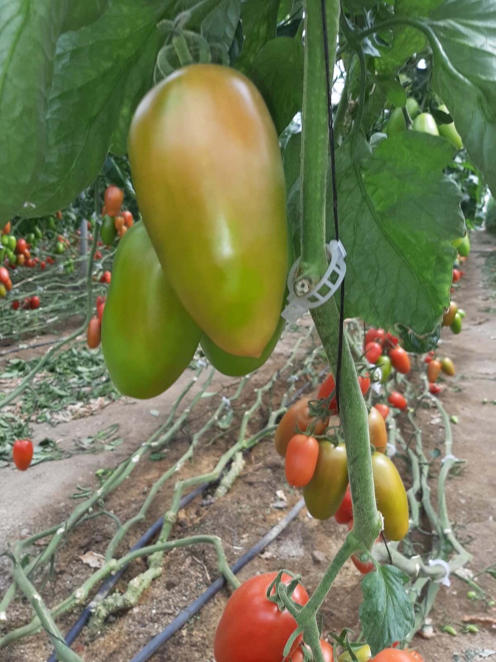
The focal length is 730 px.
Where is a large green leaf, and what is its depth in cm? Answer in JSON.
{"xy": [395, 228], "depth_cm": 28.8}
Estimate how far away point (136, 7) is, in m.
0.249
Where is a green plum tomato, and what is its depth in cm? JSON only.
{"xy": [213, 201], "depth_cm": 22.8}
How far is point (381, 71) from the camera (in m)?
0.312
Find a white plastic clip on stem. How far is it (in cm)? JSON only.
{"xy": [323, 283], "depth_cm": 24.2}
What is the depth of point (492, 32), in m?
0.248
